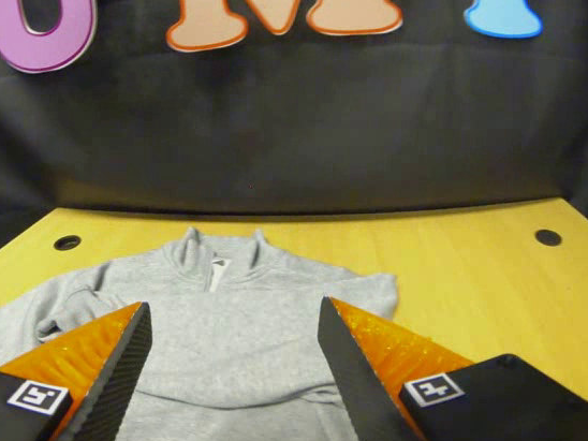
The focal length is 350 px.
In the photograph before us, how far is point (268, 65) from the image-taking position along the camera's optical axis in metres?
0.461

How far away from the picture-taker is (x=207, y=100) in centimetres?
49.9

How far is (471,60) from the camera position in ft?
1.477

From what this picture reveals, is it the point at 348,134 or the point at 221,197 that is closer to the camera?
the point at 348,134

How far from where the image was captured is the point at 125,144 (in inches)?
21.05

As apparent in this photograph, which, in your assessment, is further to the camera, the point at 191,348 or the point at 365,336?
the point at 191,348

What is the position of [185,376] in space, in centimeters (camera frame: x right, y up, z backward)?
(-9.4, -17.4, -28.7)

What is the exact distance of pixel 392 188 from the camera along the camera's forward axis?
56.0 cm

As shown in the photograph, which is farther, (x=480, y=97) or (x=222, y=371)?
(x=480, y=97)

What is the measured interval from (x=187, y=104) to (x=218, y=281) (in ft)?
1.051

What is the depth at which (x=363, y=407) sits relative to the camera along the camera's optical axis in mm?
99

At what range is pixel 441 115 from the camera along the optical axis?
19.36 inches

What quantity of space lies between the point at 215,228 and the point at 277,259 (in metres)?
0.142

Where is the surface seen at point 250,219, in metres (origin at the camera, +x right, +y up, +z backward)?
(-0.078, 0.002, -0.622)

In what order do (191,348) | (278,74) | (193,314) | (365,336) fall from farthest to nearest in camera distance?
1. (278,74)
2. (193,314)
3. (191,348)
4. (365,336)

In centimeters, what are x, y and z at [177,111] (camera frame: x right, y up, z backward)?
(-18.7, 20.0, -50.7)

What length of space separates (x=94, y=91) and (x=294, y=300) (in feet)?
1.636

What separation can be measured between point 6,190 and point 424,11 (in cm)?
94.0

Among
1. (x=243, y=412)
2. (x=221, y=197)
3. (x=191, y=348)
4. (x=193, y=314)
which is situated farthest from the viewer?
(x=221, y=197)

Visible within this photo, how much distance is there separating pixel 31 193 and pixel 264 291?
58.4 centimetres

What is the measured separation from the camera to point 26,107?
479 mm

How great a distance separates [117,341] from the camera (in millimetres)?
111

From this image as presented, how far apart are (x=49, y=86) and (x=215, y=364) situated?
587mm
